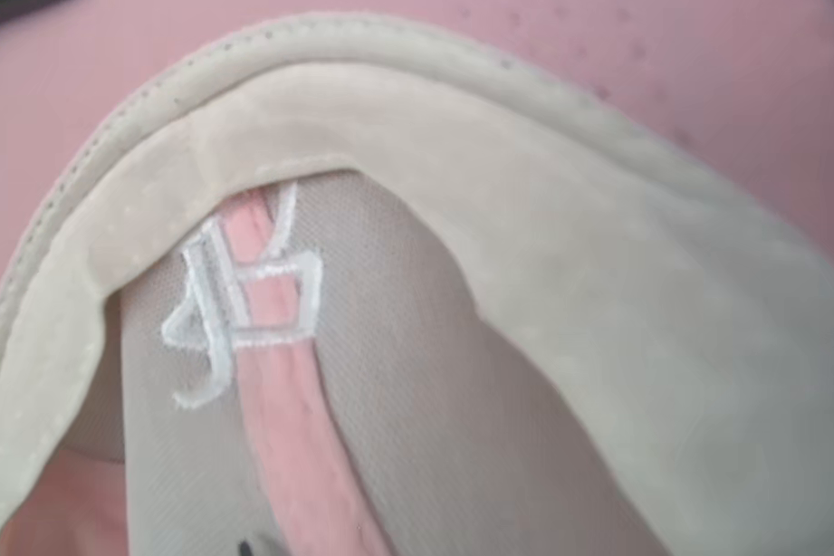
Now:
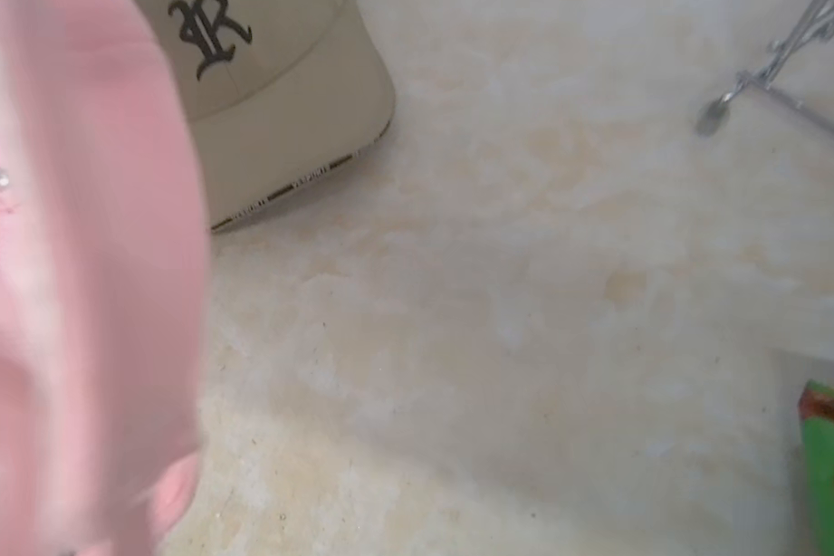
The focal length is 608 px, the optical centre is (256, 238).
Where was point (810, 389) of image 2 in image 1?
out of view
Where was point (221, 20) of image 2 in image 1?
hidden
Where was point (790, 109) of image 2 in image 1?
out of view
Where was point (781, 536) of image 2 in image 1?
out of view
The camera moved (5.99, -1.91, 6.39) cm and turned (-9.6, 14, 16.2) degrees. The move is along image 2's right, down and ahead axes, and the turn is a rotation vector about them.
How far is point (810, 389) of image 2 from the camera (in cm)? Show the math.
Same point in image 1: out of view, so can't triangulate
Depth ≈ 21.1 cm
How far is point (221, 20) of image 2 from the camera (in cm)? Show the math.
Same point in image 1: hidden, so can't triangulate
Depth ≈ 33.4 cm
